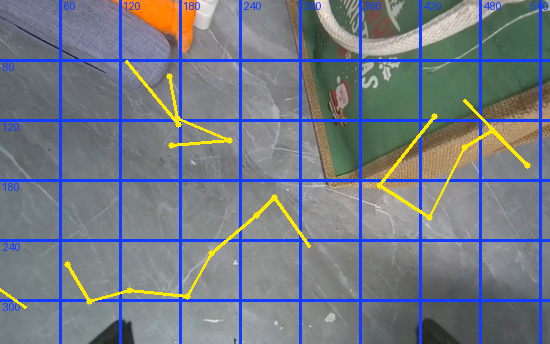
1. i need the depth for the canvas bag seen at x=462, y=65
Looks like 0.193 m.
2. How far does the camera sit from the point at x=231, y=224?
About 0.298 m.
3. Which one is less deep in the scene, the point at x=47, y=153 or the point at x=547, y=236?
The point at x=47, y=153 is closer.
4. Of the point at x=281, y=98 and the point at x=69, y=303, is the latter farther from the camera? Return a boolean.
False
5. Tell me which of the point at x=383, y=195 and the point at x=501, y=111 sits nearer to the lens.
The point at x=501, y=111.
